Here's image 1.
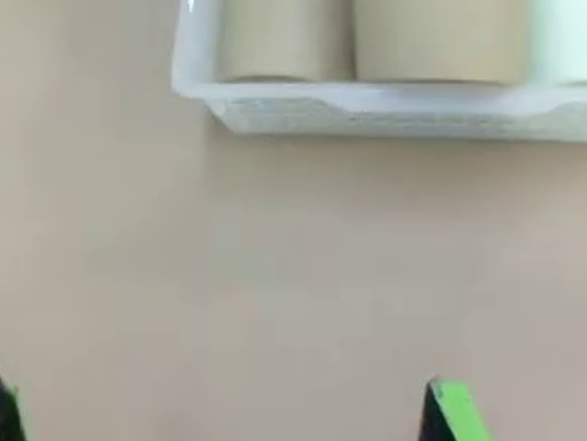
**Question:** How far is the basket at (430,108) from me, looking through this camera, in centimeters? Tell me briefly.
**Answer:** Approximately 27.7 cm.

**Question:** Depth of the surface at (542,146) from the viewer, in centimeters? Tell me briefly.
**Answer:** It's roughly 33.4 cm from the lens.

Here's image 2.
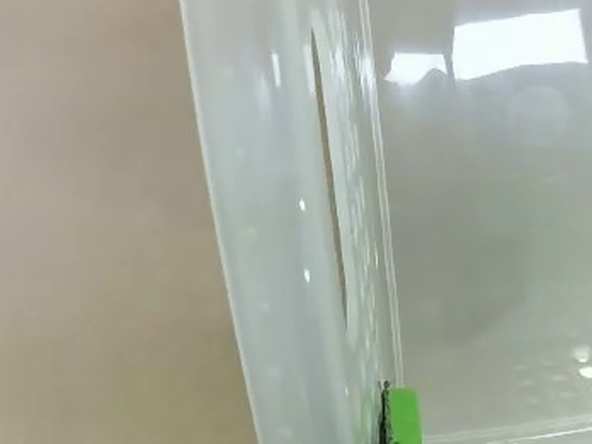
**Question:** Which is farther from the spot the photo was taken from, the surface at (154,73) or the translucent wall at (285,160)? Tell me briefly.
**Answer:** It would be the surface at (154,73).

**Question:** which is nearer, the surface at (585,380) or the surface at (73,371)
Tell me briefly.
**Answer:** That would be the surface at (585,380).

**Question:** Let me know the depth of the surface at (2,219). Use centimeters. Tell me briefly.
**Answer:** I'd say 20.8 cm.

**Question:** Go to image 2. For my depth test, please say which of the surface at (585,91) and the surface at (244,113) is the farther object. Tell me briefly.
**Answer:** The farther one is the surface at (585,91).

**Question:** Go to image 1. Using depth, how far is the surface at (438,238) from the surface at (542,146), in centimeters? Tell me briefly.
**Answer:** 6.9 cm or so.

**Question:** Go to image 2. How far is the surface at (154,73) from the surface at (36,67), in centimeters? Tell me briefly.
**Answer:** Roughly 4.4 cm.

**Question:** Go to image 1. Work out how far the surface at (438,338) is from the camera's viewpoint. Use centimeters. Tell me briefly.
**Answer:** Its depth is about 31.0 cm.

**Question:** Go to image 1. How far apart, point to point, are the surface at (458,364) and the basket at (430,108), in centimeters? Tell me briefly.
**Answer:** Around 11.0 cm.

